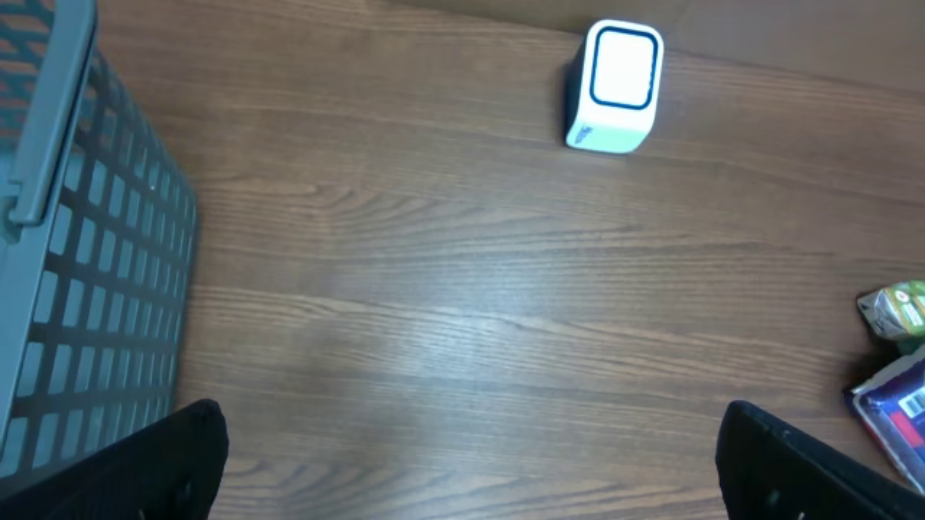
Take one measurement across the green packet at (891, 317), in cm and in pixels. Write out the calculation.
Actual size: about 6.2 cm
Edges: (891, 286), (891, 340)
Apparent size = 340 - 286 = 54 px
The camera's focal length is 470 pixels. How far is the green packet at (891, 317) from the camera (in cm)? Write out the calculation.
Distance from the camera = focal length * actual size / apparent size = 470 * 6.2 / 54 = 54.0 cm
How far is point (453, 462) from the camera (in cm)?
47.1
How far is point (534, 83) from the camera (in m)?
0.581
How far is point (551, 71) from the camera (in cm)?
58.8
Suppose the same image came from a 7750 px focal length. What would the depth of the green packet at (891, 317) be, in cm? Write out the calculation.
Distance from the camera = focal length * actual size / apparent size = 7750 * 6.2 / 54 = 889.8 cm
